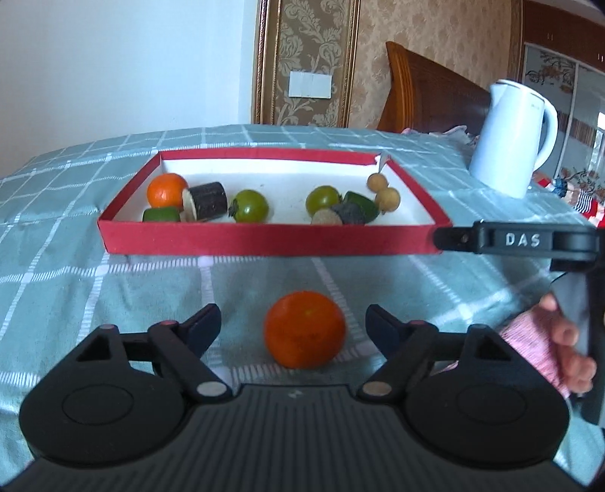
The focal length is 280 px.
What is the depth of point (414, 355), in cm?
7.4
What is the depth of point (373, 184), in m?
0.330
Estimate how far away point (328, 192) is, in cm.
26.0
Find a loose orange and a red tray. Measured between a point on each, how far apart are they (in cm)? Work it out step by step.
Loose orange: at (304, 329), depth ≈ 12.8 cm
Red tray: at (264, 238), depth ≈ 20.8 cm
Difference across the image ≈ 5.1 cm
Depth difference = 20.8 - 12.8 = 8.0 cm
Straight-line distance = √(difference across the image² + depth difference²) = √(5.1² + 8.0²) = 9.5 cm
